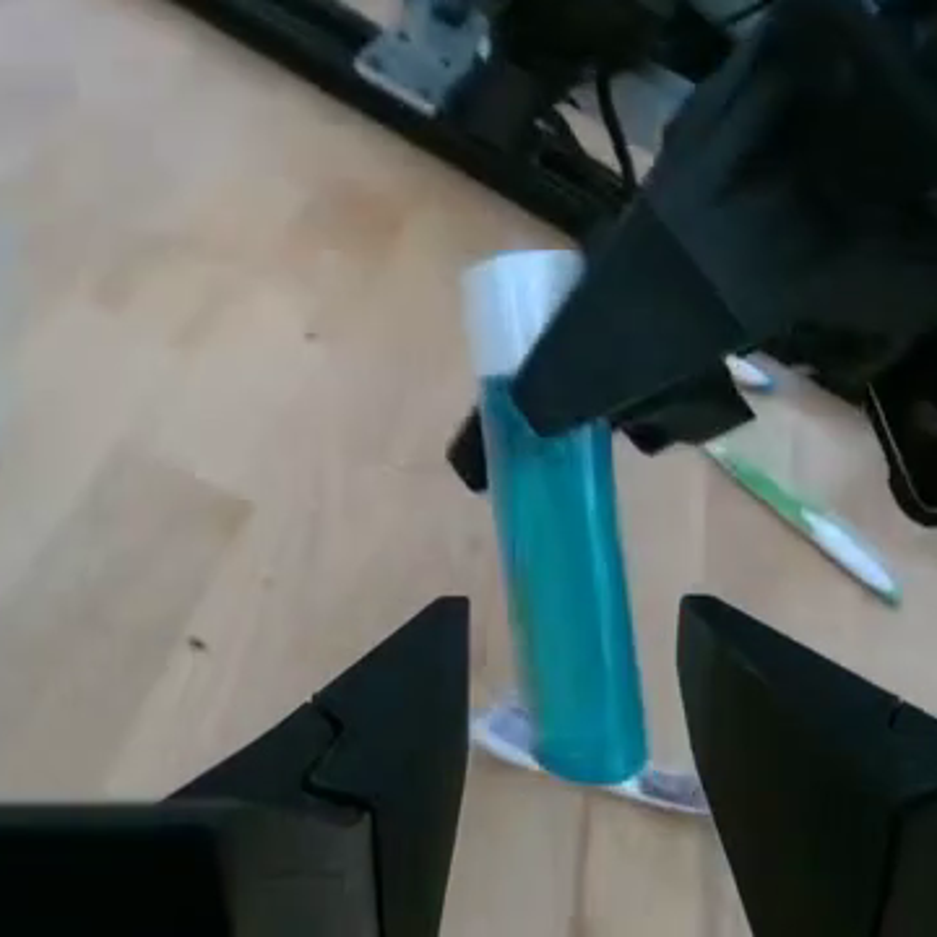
Query: By how much should the gripper move forward to bring its tips level with the white cap?
A: 7.3cm
B: 4.4cm
Result: B
Query: Could you work out how far sideways the hand must move to line up with the white cap in centimetres?
Result: Left 0.6cm.
Query: How far forward must the end effector still travel before its fingertips draw even with the small blue bottle @ (x=547, y=472)?
A: 3.1cm
B: 6.4cm
C: 4.5cm
Result: A
Query: how do i move the hand so it points straight at the small blue bottle @ (x=547, y=472), left/right and up/down
Use centimetres.
Result: Left 0.1cm and up 1.0cm.
Query: Using the camera on the wrist, should the hand be nudged up or down to point right at the white cap?
A: down
B: up
Result: B
